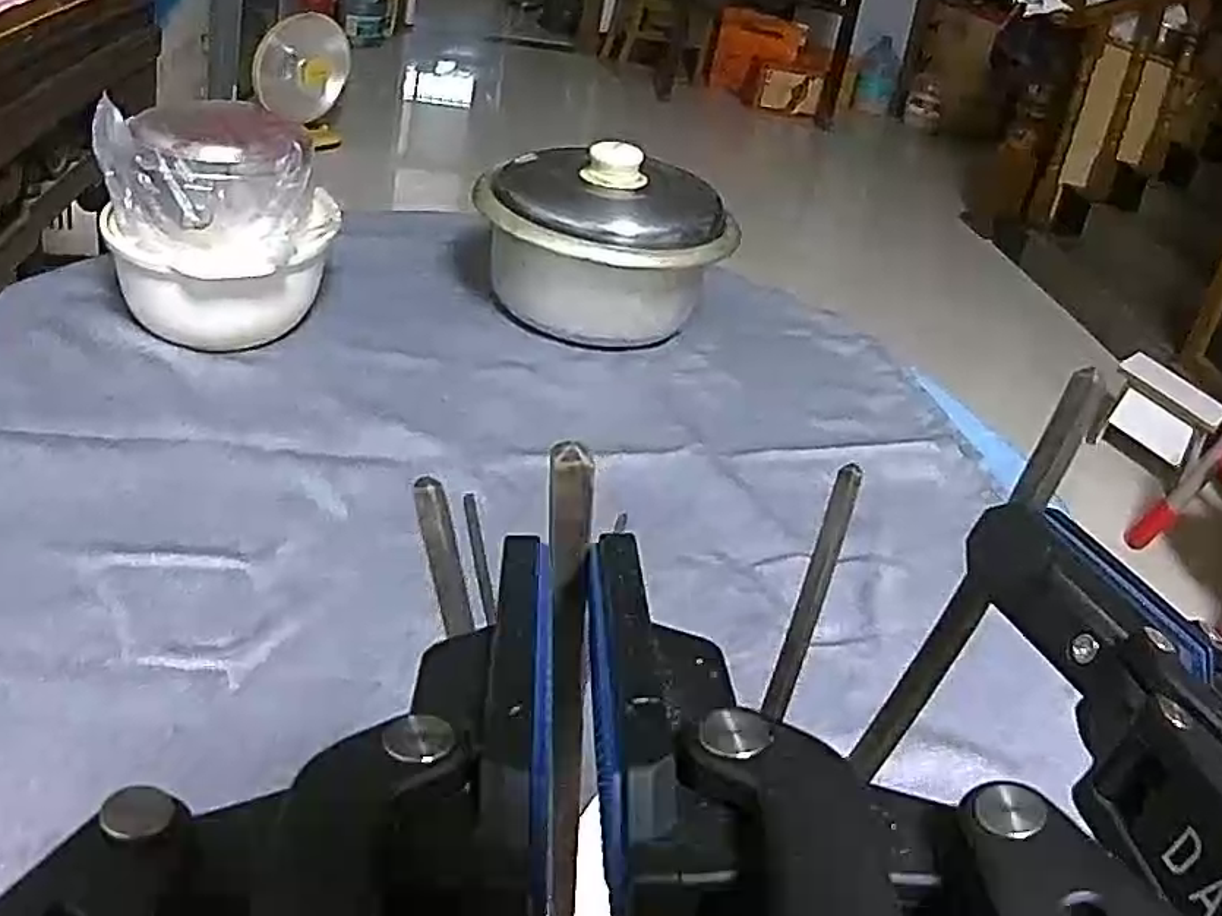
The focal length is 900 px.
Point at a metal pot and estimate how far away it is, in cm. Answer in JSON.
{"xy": [608, 240], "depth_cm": 65.7}
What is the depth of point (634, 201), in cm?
68.5
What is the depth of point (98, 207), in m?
0.946
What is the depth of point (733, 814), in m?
0.074
